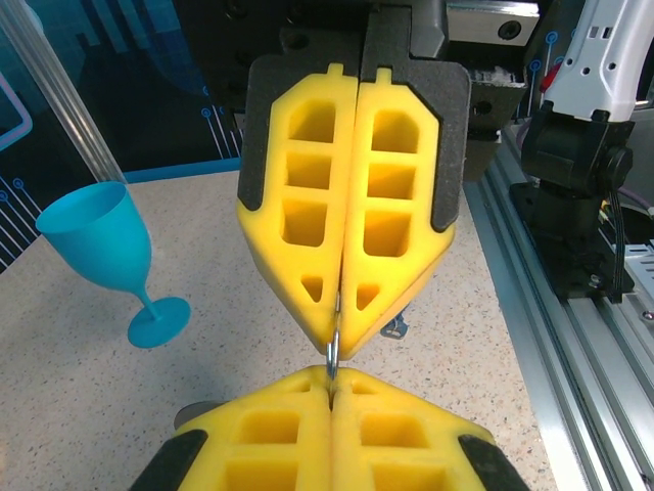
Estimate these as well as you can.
[request] Give the horizontal offset in the image from the fingertips to the blue goblet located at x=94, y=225.
(A) left by 20.2 centimetres
(B) right by 20.2 centimetres
[reply] A
[request] Given the gripper's current pointing direction, how far ahead of the fingertips is the blue goblet?
(A) 23.3 centimetres
(B) 38.8 centimetres
(C) 14.0 centimetres
[reply] A
